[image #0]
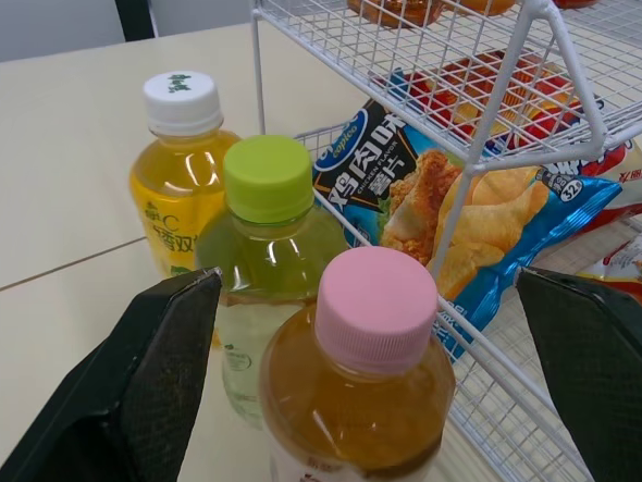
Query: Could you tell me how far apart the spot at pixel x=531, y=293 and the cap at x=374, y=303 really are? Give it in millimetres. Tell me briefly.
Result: Looks like 35 mm.
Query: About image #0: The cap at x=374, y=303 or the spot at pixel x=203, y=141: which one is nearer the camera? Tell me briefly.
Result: The cap at x=374, y=303 is closer to the camera.
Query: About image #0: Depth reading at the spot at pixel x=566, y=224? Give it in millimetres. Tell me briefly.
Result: 219 mm from the camera.
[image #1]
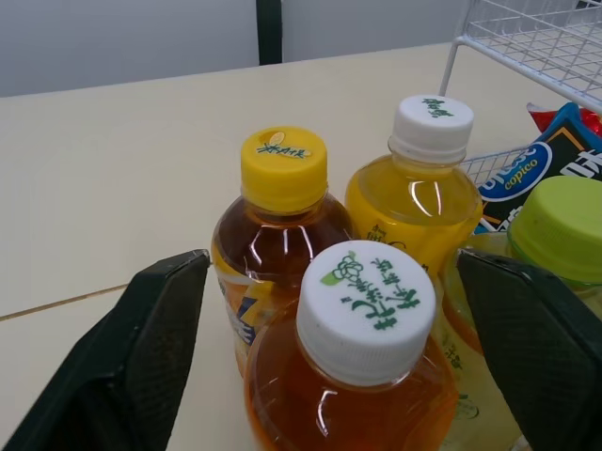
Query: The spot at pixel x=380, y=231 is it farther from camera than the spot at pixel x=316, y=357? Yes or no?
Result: Yes
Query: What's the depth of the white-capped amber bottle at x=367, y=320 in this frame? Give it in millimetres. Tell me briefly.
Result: It's about 69 mm away.
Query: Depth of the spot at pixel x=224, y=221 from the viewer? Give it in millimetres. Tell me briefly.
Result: About 149 mm from the camera.
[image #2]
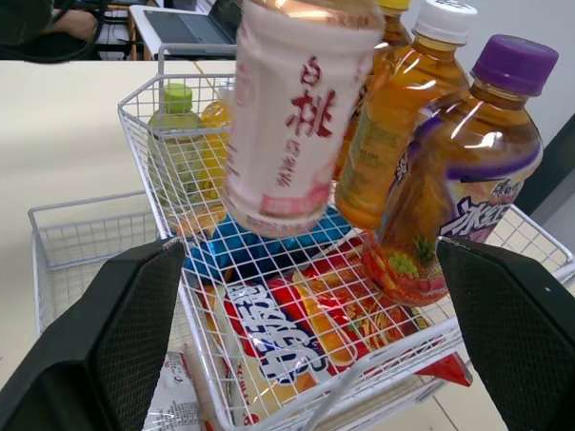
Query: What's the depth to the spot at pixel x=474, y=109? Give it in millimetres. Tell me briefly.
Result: The camera is 172 mm from the spot at pixel x=474, y=109.
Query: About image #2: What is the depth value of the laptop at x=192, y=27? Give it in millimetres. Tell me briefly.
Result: Depth: 1124 mm.
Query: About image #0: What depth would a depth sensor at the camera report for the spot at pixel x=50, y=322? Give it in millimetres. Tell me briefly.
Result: 260 mm, roughly.
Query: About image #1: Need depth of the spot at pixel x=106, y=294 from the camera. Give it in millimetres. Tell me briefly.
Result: It's roughly 250 mm from the lens.
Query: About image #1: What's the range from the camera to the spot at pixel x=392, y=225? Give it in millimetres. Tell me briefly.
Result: Roughly 151 mm from the viewpoint.
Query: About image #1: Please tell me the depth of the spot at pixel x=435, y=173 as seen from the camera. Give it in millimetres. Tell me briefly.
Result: Around 145 mm.
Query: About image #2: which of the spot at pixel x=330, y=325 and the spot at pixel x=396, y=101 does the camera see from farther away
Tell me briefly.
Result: The spot at pixel x=330, y=325 is farther.
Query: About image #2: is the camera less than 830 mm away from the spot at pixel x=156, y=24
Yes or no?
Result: No
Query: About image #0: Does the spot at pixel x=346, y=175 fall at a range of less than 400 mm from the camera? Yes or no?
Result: Yes
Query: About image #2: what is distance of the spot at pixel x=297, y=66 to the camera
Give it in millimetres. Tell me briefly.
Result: Around 151 mm.
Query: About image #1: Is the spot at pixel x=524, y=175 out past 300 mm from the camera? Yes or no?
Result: No
